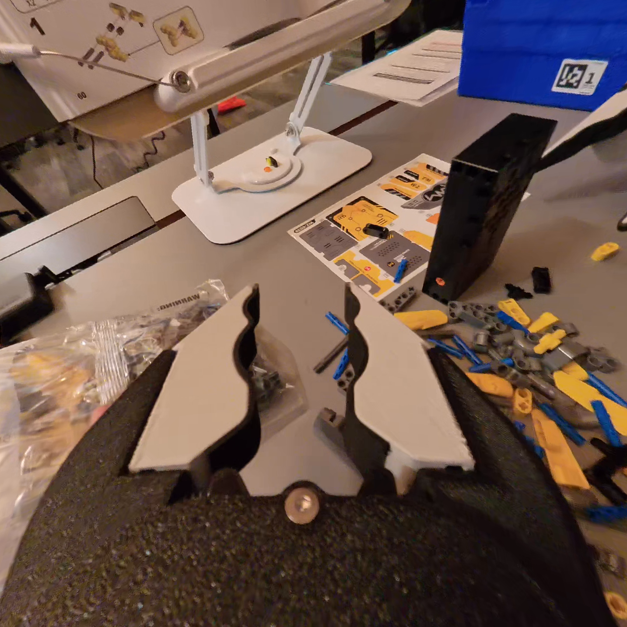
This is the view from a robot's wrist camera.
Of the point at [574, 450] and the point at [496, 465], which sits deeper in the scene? the point at [574, 450]
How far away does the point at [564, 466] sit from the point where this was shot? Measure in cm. 15.1 cm
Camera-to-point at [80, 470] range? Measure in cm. 5.9 cm
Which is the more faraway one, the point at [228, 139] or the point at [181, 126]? the point at [181, 126]
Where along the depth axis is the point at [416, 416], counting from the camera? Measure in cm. 7.3 cm
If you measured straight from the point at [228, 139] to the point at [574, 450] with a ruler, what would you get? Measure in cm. 53.6 cm
